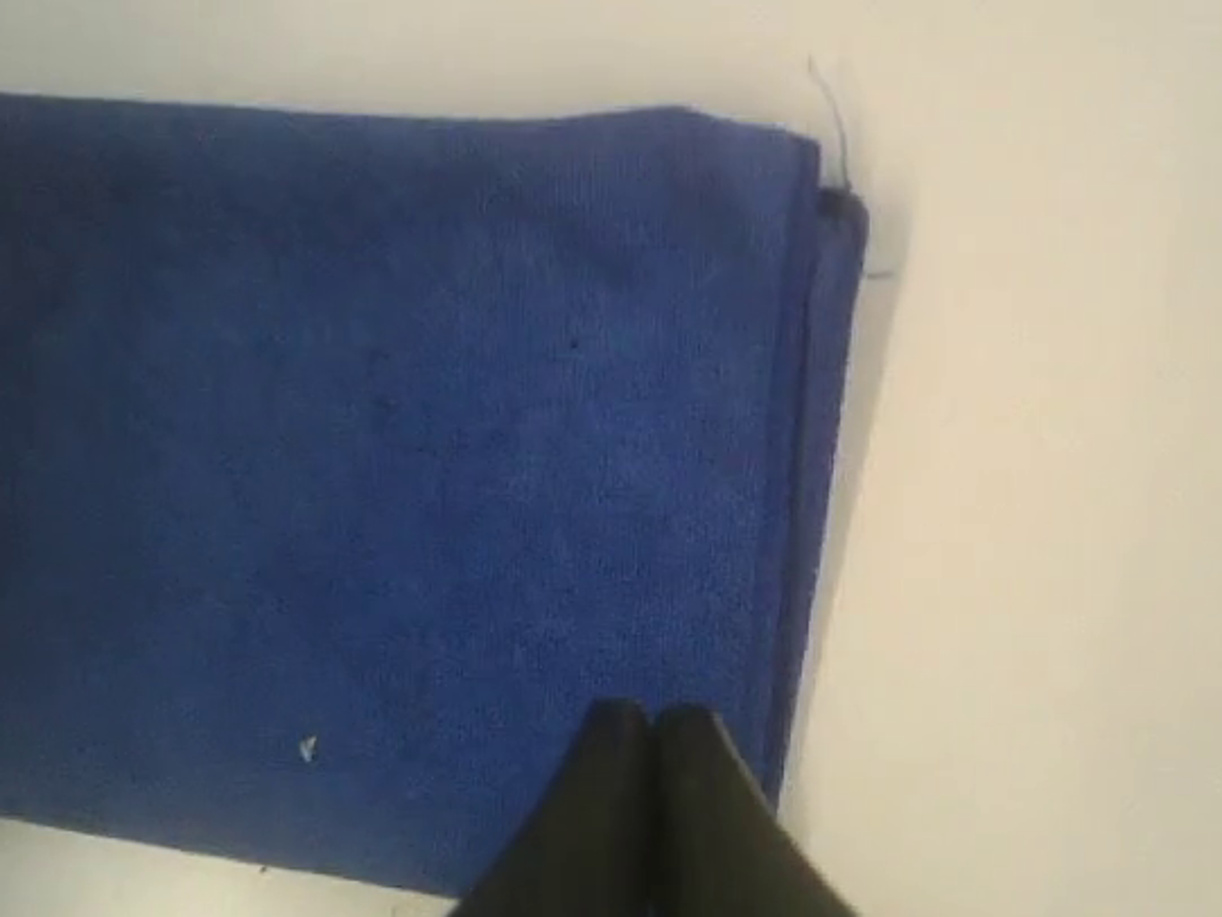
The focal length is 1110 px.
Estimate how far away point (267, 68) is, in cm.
27.0
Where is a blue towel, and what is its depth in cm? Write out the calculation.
Location: (367, 441)
Edge pixels: (374, 879), (397, 121)
Size in the image = √((397 − 374)² + (879 − 121)²) = 758 px
Real size ≈ 17.4 cm
Distance from the camera = focal length × real size ÷ size in the image = 1110 × 17.4 ÷ 758 = 25.5 cm
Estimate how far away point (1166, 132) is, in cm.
23.6
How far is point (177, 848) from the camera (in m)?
0.277
